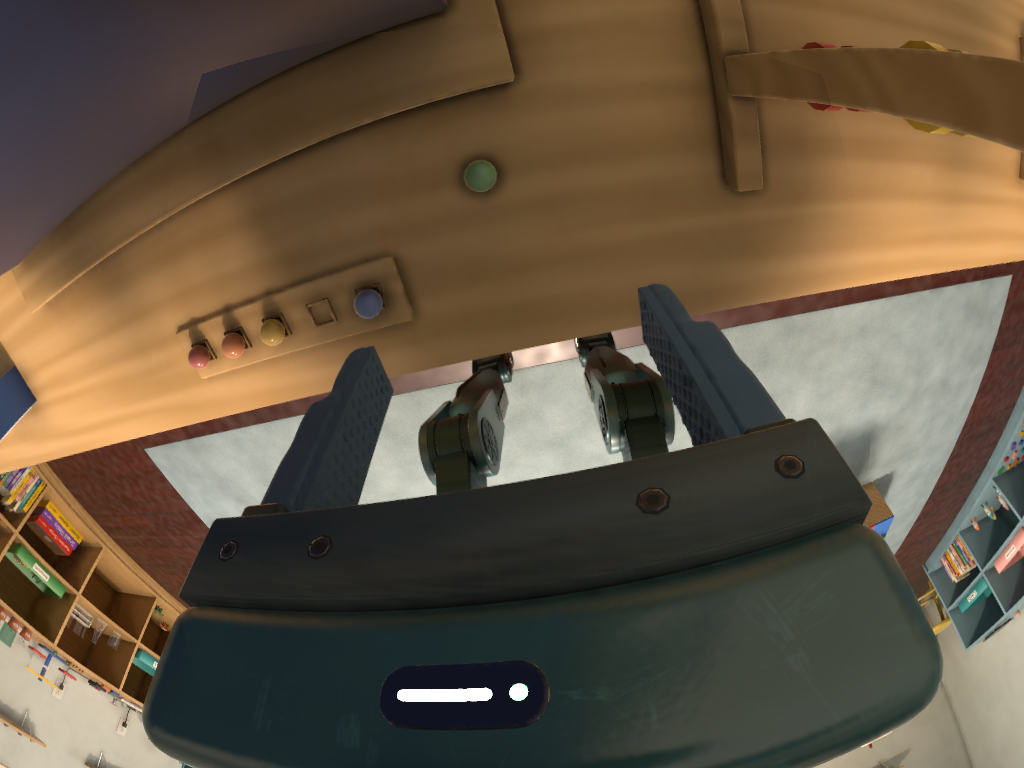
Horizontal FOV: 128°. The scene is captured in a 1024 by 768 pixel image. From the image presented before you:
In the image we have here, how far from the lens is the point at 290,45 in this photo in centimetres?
12.6

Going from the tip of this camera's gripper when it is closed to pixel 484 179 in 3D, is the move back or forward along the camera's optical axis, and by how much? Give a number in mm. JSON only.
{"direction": "forward", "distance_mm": 46}

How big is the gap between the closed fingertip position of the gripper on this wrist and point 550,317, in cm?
11.0

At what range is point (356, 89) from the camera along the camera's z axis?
0.17 metres

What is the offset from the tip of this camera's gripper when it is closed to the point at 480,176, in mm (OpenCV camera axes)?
(-13, -82, 45)

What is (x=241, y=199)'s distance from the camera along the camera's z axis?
210 mm

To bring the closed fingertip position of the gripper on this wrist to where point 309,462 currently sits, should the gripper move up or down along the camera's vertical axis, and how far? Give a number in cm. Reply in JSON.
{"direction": "down", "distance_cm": 3.4}

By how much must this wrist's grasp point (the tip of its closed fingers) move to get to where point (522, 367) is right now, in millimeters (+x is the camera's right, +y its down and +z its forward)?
(28, -28, 1027)

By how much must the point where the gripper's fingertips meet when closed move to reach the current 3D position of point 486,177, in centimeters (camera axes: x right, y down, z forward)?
(-1.1, -8.2, 4.6)

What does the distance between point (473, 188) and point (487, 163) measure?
14 mm

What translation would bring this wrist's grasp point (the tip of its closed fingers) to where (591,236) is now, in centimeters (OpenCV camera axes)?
(4.3, -6.3, 7.8)

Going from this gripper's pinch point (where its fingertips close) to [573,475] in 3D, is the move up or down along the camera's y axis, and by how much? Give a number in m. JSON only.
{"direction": "down", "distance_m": 0.028}

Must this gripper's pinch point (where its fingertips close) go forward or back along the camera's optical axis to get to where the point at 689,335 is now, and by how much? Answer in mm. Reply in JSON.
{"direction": "back", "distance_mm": 42}

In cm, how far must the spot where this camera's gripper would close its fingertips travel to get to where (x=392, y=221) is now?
11.8

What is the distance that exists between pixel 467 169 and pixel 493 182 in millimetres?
14

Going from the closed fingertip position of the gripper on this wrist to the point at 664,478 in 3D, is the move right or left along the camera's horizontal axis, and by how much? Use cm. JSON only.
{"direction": "right", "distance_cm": 2.3}

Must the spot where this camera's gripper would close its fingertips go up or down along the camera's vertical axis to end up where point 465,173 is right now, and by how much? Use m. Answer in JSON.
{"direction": "up", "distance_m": 0.085}

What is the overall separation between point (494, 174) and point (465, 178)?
14 millimetres

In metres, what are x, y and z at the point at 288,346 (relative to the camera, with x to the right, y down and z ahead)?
(-0.138, -0.023, 0.260)

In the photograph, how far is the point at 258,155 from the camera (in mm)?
184
